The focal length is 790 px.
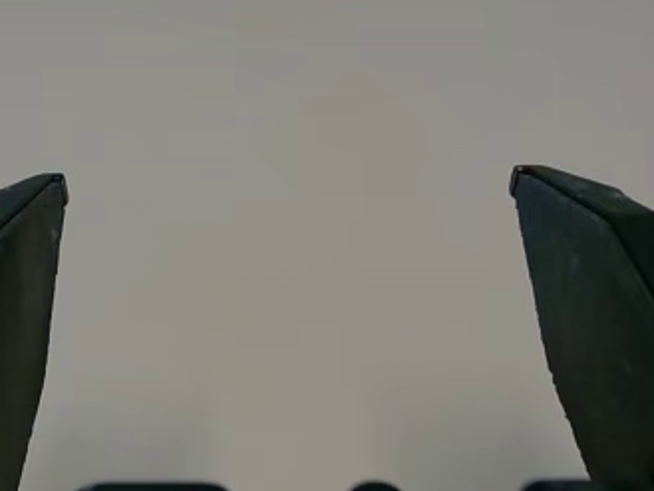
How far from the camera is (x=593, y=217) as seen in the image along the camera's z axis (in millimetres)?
108

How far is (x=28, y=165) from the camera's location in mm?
291

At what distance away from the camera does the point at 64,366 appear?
219 millimetres

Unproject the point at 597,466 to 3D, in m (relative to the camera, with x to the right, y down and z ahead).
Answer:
(0.032, 0.026, 0.102)

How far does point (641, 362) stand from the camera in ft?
0.309

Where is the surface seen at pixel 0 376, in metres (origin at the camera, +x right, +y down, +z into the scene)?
(-0.039, 0.016, 0.092)

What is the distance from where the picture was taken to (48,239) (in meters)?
0.116

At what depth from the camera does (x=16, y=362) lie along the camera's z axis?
0.324 feet

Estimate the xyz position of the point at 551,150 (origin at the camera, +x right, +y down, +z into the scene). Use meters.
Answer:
(0.084, -0.036, 0.304)

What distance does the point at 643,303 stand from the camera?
0.312ft

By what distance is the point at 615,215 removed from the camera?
10.6cm

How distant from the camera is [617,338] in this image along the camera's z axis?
0.328ft
